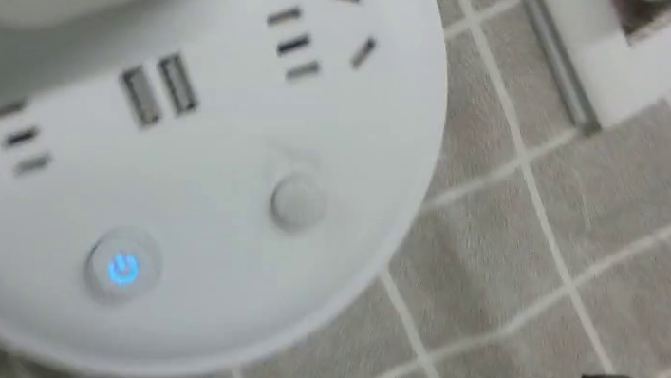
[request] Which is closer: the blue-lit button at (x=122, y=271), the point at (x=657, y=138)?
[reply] the blue-lit button at (x=122, y=271)
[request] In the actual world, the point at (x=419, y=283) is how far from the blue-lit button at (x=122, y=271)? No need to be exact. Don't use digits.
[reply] eight centimetres
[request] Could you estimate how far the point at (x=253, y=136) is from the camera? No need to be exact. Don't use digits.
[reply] twenty-one centimetres
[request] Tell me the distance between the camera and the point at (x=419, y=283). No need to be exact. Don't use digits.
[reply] twenty-two centimetres
